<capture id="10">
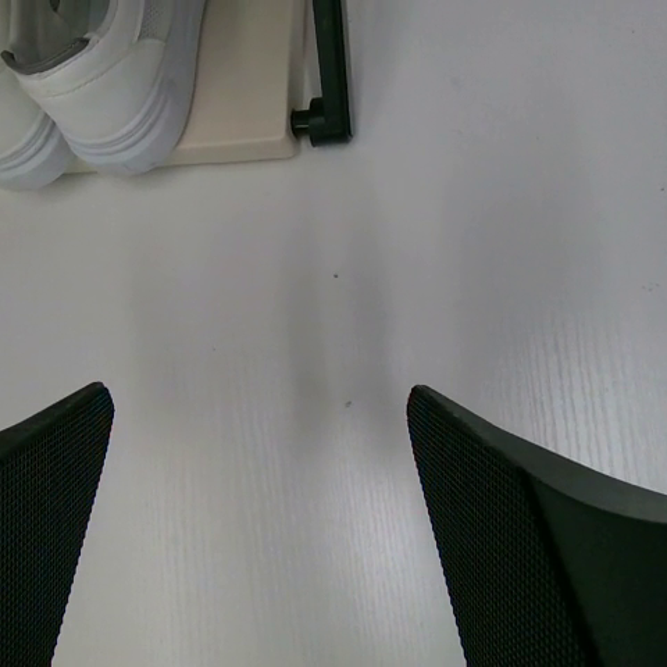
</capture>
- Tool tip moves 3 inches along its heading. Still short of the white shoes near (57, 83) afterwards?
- yes
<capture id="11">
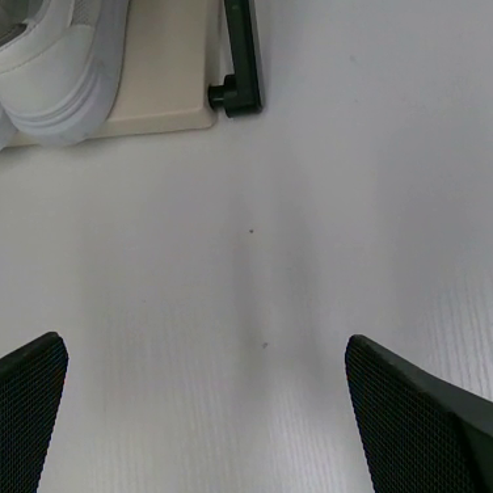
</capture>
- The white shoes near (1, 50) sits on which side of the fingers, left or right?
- left
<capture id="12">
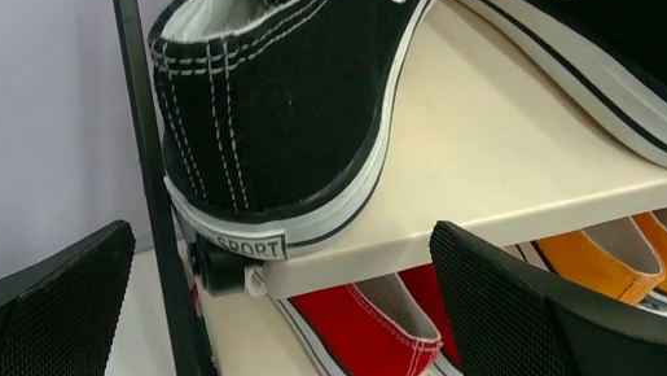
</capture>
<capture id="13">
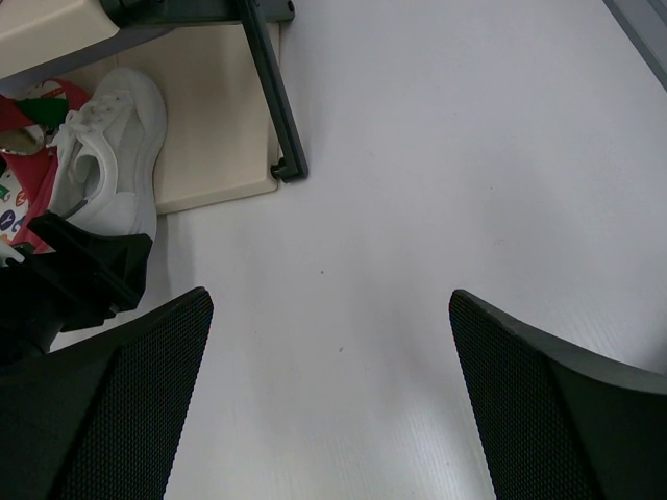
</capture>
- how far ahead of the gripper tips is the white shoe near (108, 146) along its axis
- 9.2 inches
